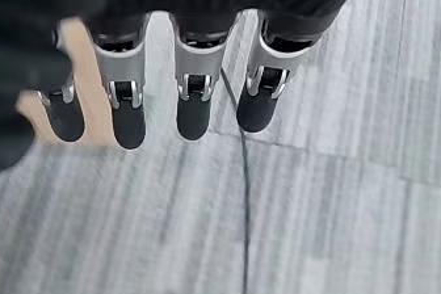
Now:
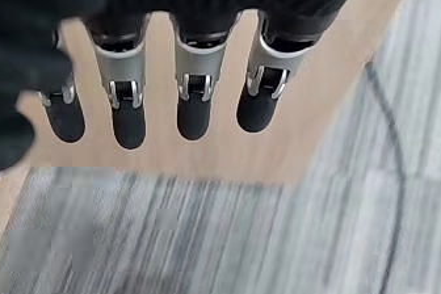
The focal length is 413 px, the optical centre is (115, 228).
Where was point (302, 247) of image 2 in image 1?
[141, 208]
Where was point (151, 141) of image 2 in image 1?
out of view
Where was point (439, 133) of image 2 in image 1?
hidden
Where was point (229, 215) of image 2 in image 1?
[74, 182]
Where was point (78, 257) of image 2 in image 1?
out of view
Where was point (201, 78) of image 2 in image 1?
on the gripper
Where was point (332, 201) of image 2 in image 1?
[169, 164]
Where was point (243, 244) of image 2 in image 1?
[86, 208]
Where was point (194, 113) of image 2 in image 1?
on the gripper
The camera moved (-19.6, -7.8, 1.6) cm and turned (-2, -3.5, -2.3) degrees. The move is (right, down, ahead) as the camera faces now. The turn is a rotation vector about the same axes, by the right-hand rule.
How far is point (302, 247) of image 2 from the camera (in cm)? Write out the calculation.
In image 1: (141, 208)
Lens distortion: small
With the camera's turn undone = (141, 208) rotated by (2, 3.5, 2.3) degrees = (168, 195)
Shift in x = 168 − 302 = -134 px
Pixels from centre = 168 − 115 = 53 px
Depth = (focal length × move right − pixels from centre × move ahead) ÷ shift = (413 × (-19.6) − 53 × 1.6) ÷ (-134) = (-8094.8 − 84.8) ÷ (-134) = -8179.6 ÷ (-134) = 61.0 cm
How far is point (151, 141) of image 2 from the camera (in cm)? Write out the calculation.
In image 1: out of view, so can't triangulate
Depth by eye ≈ 52.0 cm
